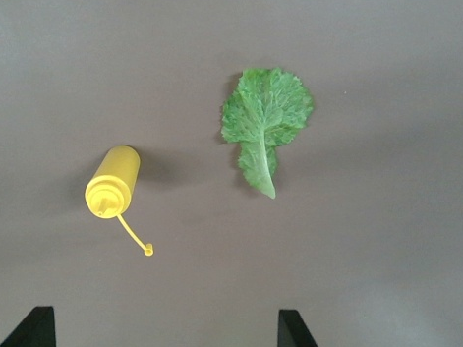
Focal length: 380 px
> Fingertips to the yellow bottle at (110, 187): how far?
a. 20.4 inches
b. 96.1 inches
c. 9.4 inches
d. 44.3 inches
c
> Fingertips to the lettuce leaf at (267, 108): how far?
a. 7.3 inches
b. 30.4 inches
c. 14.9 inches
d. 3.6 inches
c
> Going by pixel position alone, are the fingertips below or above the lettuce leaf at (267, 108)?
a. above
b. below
b
